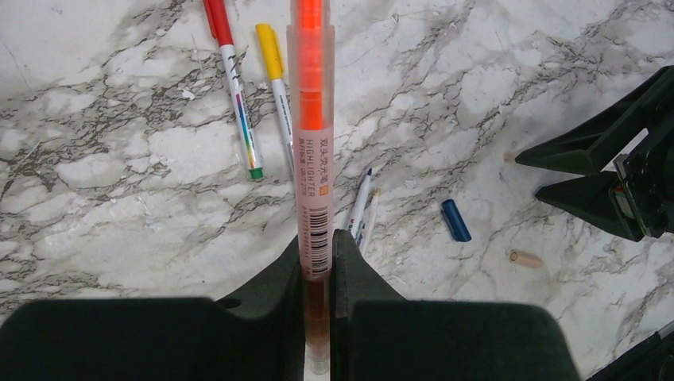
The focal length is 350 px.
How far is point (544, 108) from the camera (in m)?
0.348
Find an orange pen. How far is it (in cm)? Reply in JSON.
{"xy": [310, 29], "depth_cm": 6.8}
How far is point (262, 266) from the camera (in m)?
0.270
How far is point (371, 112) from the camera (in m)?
0.294
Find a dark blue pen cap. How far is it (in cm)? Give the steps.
Position in the image: (455, 222)
Edges: (444, 201), (464, 241)
Apparent size = √((464 − 444)² + (241 − 201)²) = 45 px
Actual size ≈ 4.2 cm
Distance from the camera = focal length × actual size / apparent size = 350 × 4.2 / 45 = 32.7 cm
